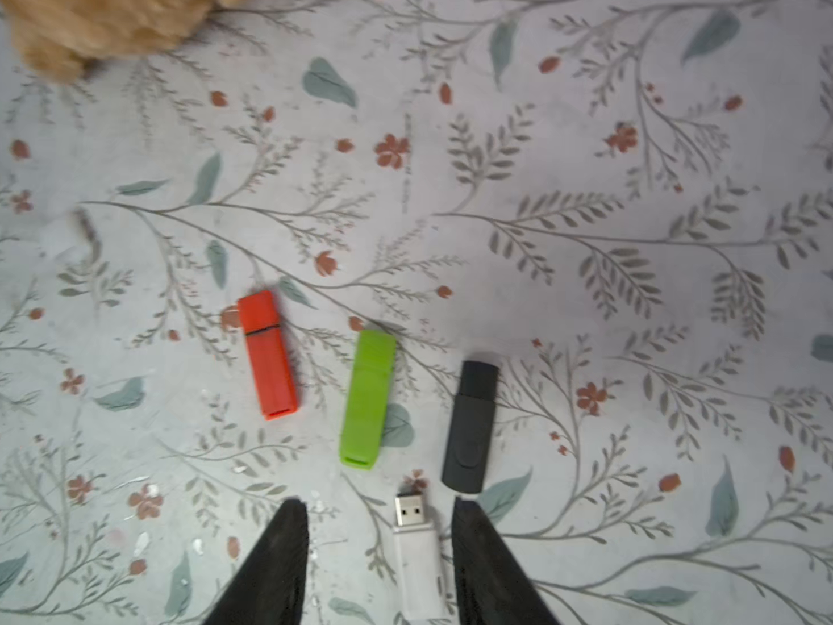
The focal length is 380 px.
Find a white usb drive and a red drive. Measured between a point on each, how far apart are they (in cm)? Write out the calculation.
White usb drive: at (420, 558), depth: about 17.0 cm
Red drive: at (269, 356), depth: about 18.0 cm
Offset across the image: about 10.9 cm
Depth offset = 18.0 - 17.0 = 1.0 cm
Straight-line distance = sqrt(offset across the image^2 + depth offset^2) = sqrt(10.9^2 + 1.0^2) = 10.9 cm
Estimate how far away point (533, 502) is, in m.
0.17
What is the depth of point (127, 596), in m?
0.19
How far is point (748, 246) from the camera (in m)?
0.17
